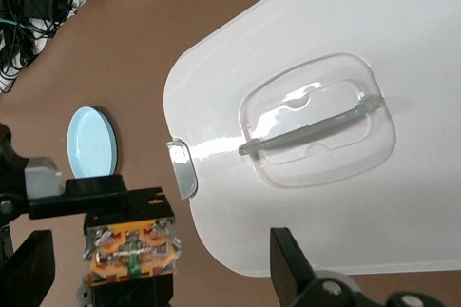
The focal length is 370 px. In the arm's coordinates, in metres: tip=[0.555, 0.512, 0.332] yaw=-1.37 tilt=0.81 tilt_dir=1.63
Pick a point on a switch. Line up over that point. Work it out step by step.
Switch: pixel (131, 252)
Going straight down, the gripper lands at: (334, 172)
Offset right in the image ~ -0.023 m
Offset up in the image ~ -0.015 m
Image right, in the arm's axes = (cos(yaw), sin(yaw)) = (cos(-1.37), sin(-1.37)) = (0.199, -0.980)
Image up, in the arm's axes = (-sin(yaw), cos(yaw)) = (0.980, 0.199)
Move = offset right * image right + offset up * image up = -0.023 * (0.199, -0.980) + (-0.015) * (0.980, 0.199) = (-0.019, 0.020) m
Target = tip + move = (0.555, 0.512) + (-0.019, 0.020) = (0.536, 0.532) m
Length of the move = sqrt((-0.019)**2 + 0.020**2) = 0.028 m
Already lined up (within 0.02 m)? 0.028 >= 0.02, so no
